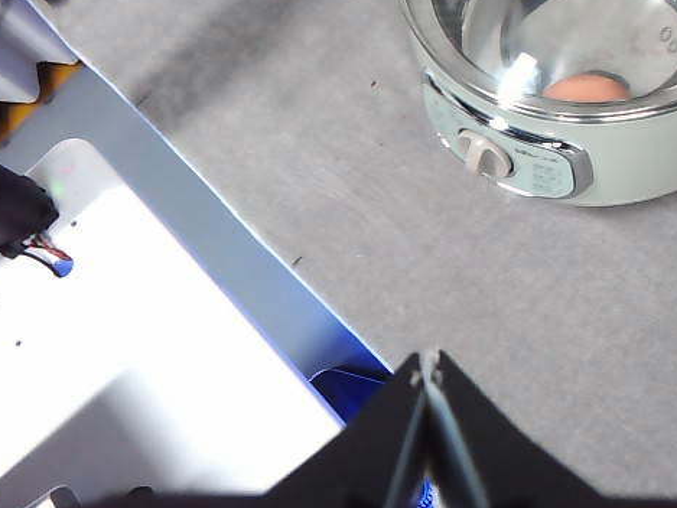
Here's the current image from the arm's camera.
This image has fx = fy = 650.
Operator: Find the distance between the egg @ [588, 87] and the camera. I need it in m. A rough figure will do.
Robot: 0.45 m.
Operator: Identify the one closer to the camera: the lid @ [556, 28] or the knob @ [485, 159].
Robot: The knob.
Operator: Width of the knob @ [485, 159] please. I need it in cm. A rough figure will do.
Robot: 3 cm.
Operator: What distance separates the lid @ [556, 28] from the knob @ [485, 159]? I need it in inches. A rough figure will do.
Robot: 6 in.
